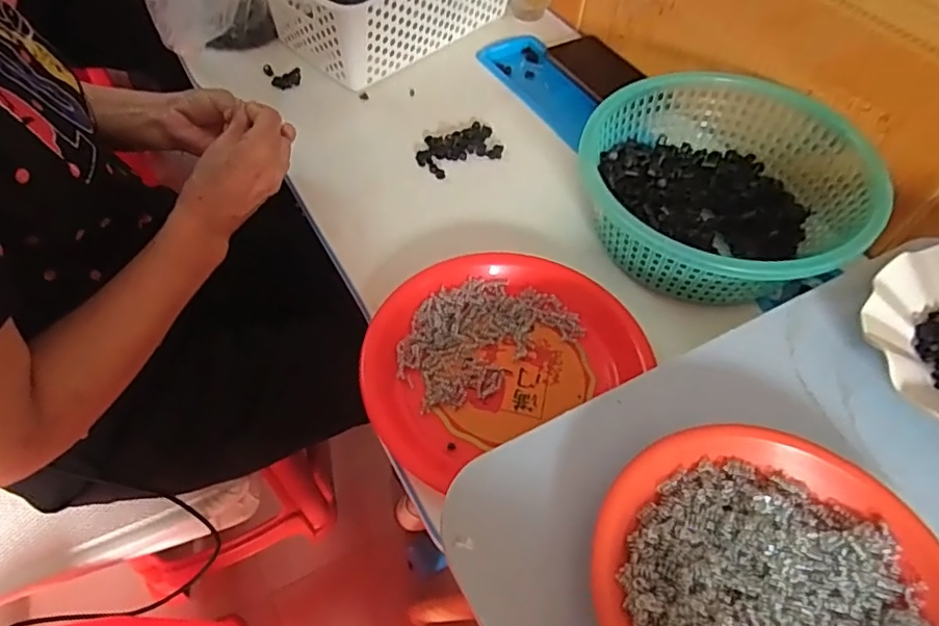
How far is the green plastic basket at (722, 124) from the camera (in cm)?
54.0
